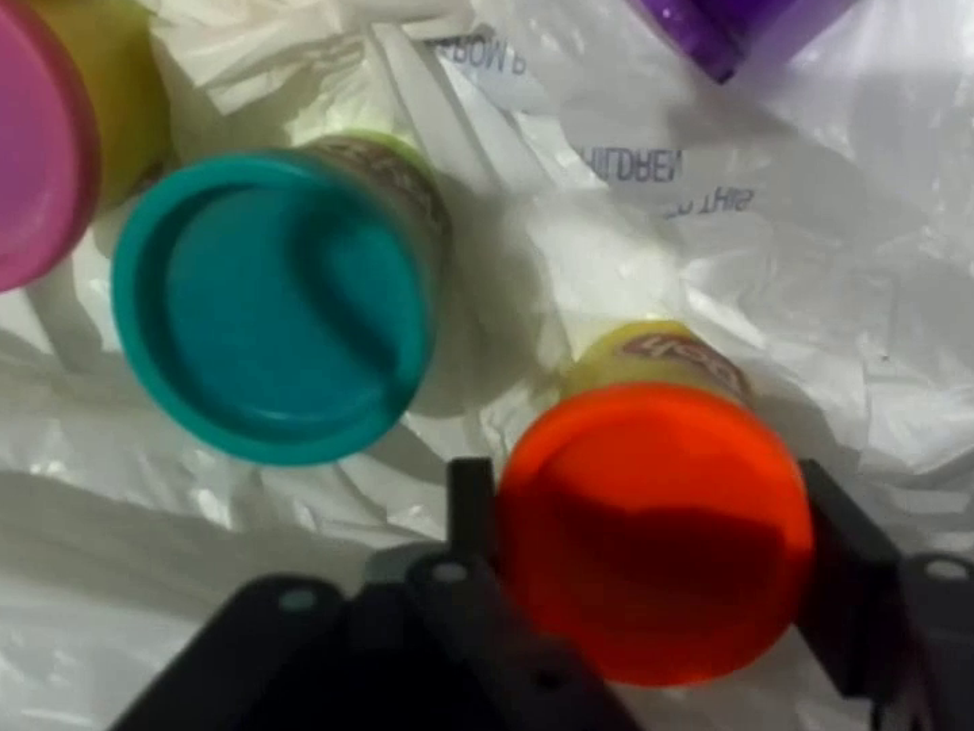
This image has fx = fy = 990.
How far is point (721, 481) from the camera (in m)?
0.14
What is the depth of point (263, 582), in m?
0.12
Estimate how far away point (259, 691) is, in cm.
10.1
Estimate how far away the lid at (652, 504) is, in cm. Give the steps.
Real size ~ 4.5 cm
Endpoints: (641, 383), (671, 687)
Apparent size = sqrt((671 - 641)**2 + (687 - 383)**2) = 305 px
Distance = focal length * real size / apparent size = 990 * 4.5 / 305 = 14.6 cm
